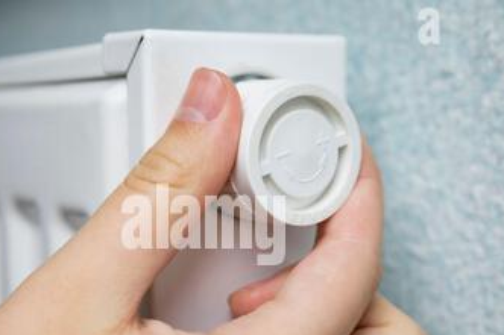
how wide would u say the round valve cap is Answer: 3.6 centimeters
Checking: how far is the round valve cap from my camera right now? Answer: About 31.5 centimeters.
